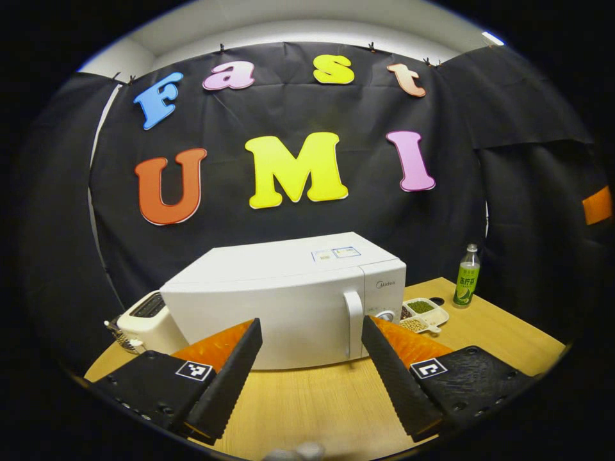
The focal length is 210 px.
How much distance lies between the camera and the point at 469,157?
664mm

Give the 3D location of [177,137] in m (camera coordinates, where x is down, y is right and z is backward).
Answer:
(-0.389, -0.484, -0.574)

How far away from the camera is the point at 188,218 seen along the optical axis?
1.990ft

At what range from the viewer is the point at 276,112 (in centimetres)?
63.6

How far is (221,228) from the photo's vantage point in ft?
2.084

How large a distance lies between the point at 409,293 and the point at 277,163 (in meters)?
0.646

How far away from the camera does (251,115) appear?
2.041ft

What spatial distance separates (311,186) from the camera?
675 mm

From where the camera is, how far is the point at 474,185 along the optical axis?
687 millimetres

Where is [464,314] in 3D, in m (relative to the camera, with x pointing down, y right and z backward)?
(0.251, 0.409, -0.378)

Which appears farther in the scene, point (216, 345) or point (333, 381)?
point (333, 381)

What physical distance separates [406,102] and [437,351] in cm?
100.8

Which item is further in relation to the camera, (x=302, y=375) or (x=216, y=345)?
(x=302, y=375)

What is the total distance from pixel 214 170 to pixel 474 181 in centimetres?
107.9

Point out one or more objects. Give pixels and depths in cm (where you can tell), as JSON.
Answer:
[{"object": "white microwave oven", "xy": [291, 301], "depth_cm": 26.6}, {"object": "green drink bottle", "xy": [466, 276], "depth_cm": 39.2}, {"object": "white toaster-like appliance", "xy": [147, 320]}]

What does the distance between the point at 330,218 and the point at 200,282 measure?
500 millimetres

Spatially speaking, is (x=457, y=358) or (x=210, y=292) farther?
(x=210, y=292)

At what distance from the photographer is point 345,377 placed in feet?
0.937
